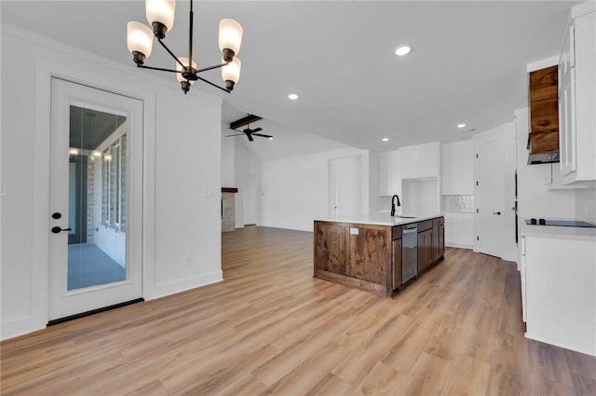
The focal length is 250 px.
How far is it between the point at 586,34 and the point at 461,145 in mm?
4522

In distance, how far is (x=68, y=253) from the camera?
245cm

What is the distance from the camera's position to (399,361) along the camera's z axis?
1816 mm

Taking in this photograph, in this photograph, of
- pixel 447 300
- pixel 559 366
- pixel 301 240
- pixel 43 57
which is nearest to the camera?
pixel 559 366

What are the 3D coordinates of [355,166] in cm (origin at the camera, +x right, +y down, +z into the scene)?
(182, -101, 787)

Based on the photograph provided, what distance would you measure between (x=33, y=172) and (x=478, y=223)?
23.1 feet

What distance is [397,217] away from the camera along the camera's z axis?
3.74 metres

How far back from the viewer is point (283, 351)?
75.8 inches

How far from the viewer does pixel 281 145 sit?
29.0 ft

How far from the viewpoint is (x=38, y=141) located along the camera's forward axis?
7.37 ft

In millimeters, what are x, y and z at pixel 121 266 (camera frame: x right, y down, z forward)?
(-1989, 777, 2791)

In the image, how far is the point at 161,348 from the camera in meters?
1.97

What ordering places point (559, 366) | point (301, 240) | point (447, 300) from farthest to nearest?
point (301, 240) > point (447, 300) > point (559, 366)

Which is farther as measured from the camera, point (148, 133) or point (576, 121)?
point (148, 133)

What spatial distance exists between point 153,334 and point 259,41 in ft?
9.12

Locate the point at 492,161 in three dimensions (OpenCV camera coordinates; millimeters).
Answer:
(3906, -731, 4980)

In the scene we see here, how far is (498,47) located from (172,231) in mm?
3998

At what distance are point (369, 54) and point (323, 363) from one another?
2.76 m

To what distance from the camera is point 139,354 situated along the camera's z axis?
189 centimetres

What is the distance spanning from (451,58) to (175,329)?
3750 millimetres

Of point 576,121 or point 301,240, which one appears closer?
point 576,121

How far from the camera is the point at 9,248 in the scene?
6.93ft
